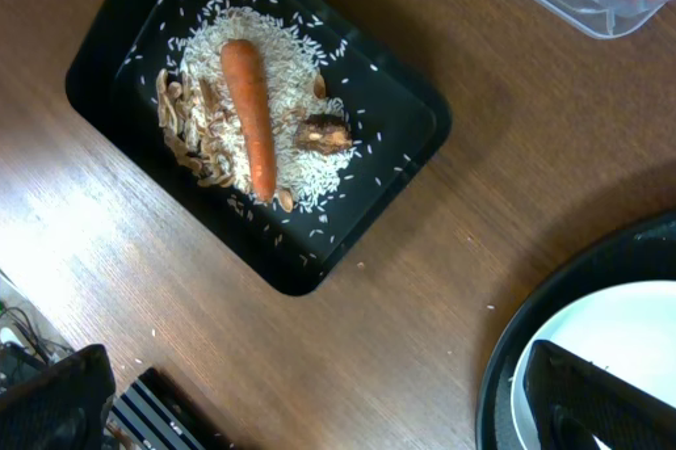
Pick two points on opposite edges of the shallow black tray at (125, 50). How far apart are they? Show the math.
Real size ≈ 19.5 cm
Edge pixels: (167, 189), (327, 7)
Size in pixels = sqrt((327 - 167)^2 + (189 - 7)^2) = 242 px
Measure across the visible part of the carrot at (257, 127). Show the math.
Real size ≈ 11.8 cm
Edge pixels: (236, 40), (274, 191)
Size in pixels = sqrt((274 - 236)^2 + (191 - 40)^2) = 156 px
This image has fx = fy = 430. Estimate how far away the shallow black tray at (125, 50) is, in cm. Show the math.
Distance from the camera = focal length * real size / size in pixels = 430 * 19.5 / 242 = 34.6 cm
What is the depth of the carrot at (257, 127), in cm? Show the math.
Distance from the camera = focal length * real size / size in pixels = 430 * 11.8 / 156 = 32.5 cm
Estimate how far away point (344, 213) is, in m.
0.349
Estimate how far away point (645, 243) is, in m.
0.294
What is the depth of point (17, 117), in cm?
41.6
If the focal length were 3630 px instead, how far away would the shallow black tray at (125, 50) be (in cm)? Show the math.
Distance from the camera = focal length * real size / size in pixels = 3630 * 19.5 / 242 = 292.5 cm
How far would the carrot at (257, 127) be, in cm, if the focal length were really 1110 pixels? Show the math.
Distance from the camera = focal length * real size / size in pixels = 1110 * 11.8 / 156 = 84.0 cm
